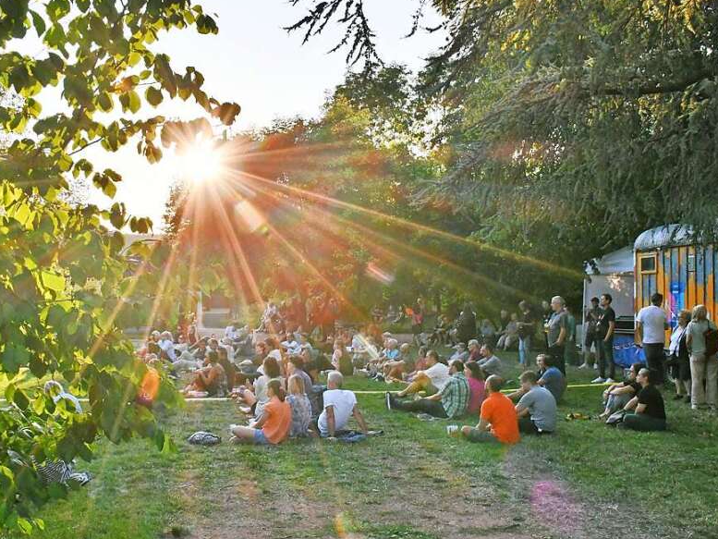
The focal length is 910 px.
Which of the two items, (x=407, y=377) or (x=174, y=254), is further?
(x=407, y=377)

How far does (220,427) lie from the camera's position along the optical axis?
1259 cm

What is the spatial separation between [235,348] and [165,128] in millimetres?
19653

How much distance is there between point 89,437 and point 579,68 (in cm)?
689

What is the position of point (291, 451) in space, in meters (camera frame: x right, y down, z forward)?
(-0.79, 2.14, 10.70)

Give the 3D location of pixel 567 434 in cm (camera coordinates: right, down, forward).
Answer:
(269, 213, 1157)

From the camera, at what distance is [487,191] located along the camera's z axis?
421 inches

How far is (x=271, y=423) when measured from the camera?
1117cm

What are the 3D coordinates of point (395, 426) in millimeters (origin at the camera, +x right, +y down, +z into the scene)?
(518, 2199, 12680)

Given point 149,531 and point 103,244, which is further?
point 149,531

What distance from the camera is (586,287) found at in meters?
25.1

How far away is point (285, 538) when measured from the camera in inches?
266

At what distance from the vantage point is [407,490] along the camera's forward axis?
8477 millimetres

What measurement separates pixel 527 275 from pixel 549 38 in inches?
812

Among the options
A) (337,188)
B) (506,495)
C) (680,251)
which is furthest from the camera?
(337,188)

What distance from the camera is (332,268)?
3333cm

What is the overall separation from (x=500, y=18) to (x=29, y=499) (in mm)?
6671

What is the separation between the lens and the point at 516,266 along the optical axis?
28.8 metres

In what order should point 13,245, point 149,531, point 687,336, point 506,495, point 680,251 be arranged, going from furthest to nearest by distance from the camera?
point 680,251, point 687,336, point 506,495, point 149,531, point 13,245

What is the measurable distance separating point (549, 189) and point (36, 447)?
7.54 meters

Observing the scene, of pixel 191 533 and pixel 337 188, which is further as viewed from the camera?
pixel 337 188

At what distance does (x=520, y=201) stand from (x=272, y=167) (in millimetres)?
25472

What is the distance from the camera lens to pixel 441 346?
94.0 ft
